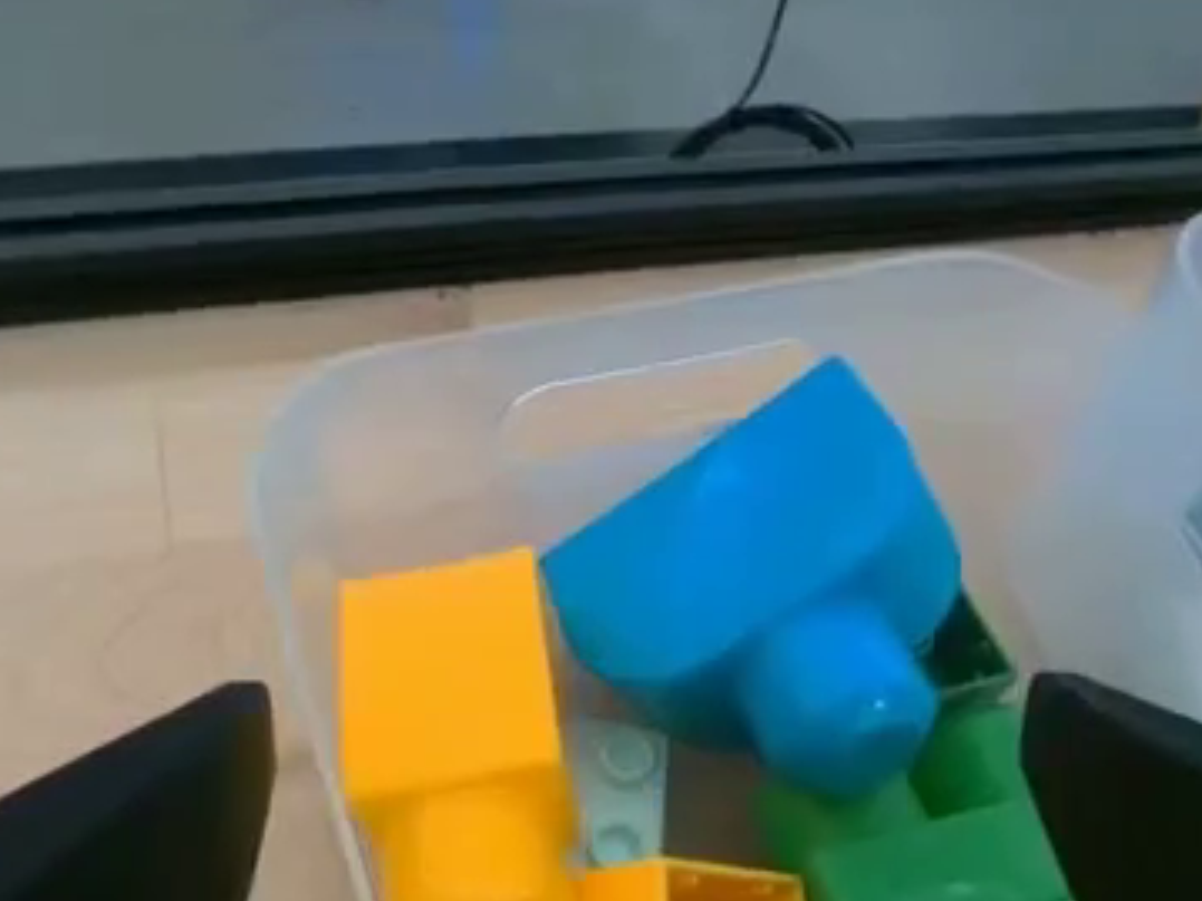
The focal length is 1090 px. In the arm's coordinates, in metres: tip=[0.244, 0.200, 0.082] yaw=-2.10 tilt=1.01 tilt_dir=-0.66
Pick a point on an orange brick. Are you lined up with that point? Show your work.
Orange brick: at (453, 741)
Going straight down, the gripper lands at: (547, 870)
Gap right in the image ≈ -0.014 m
Gap up in the image ≈ 0.016 m
Image right, in the arm's axes = (cos(yaw), sin(yaw)) = (cos(-2.10), sin(-2.10)) = (-0.505, -0.863)
Image up, in the arm's axes = (-sin(yaw), cos(yaw)) = (0.863, -0.505)
Move = gap right · image right + gap up · image up = -0.014 · (-0.505, -0.863) + 0.016 · (0.863, -0.505) = (0.021, 0.004) m
New position = tip + move = (0.244, 0.200) + (0.021, 0.004) = (0.265, 0.204) m
Distance to move = √(0.021² + 0.004²) = 0.021 m
Lined up (within 0.02 m)? 0.021 ≥ 0.02, so no
